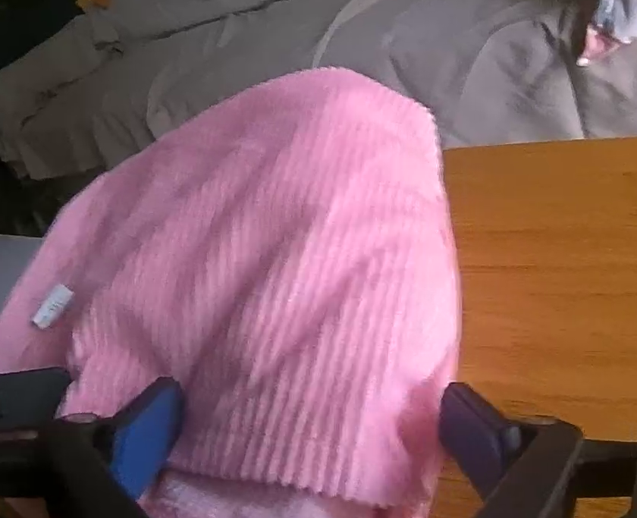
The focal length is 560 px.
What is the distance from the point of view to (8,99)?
1862mm

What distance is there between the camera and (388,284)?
0.147m

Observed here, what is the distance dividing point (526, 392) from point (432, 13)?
814mm

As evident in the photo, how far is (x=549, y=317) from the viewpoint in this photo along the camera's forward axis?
0.179 metres

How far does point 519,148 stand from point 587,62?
475mm

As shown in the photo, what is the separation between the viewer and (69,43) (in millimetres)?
2046

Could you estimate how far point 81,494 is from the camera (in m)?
0.068

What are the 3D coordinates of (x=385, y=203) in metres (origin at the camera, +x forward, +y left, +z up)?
(0.169, -0.020, 0.017)

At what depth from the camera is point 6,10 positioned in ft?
6.818

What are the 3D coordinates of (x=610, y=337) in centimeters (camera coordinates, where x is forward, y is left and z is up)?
(16.2, -9.3, -2.5)

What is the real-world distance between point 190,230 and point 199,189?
0.019 m

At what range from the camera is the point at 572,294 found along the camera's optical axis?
18.3 centimetres

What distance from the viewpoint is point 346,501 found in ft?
0.371

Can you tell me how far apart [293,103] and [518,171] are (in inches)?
4.67

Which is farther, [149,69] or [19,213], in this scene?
[19,213]

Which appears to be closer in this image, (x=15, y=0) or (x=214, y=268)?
(x=214, y=268)

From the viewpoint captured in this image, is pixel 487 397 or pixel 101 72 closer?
pixel 487 397
